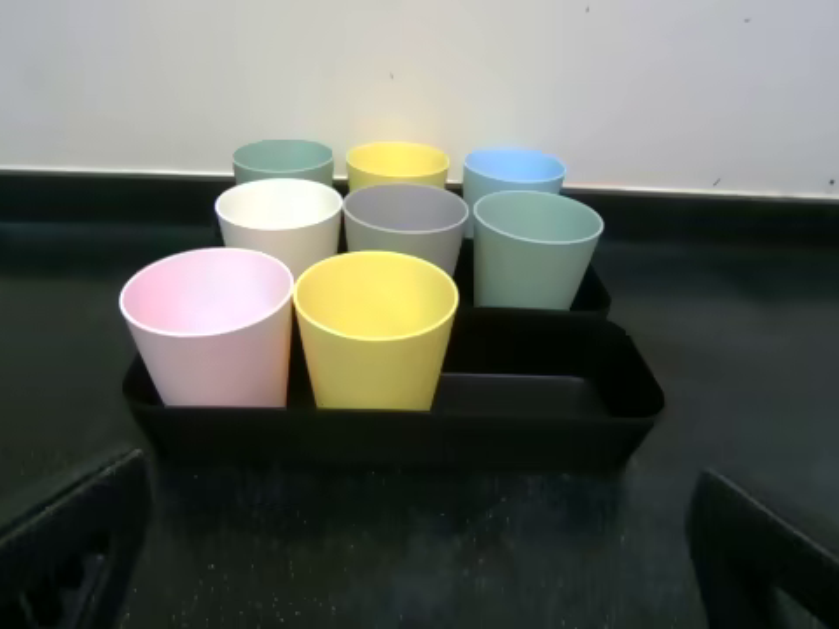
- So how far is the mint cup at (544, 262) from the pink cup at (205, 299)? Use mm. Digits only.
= 186
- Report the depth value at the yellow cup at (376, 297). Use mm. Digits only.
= 293
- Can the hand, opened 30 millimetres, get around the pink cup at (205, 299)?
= No.
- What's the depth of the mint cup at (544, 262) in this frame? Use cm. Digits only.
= 32.2
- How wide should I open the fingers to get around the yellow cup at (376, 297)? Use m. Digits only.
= 0.065
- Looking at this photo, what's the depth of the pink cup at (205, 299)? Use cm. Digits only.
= 29.0
